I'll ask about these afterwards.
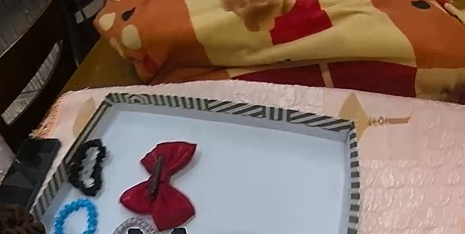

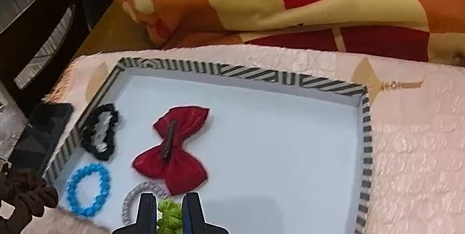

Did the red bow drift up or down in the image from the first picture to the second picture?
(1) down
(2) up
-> 2
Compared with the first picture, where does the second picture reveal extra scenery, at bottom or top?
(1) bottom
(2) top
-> 1
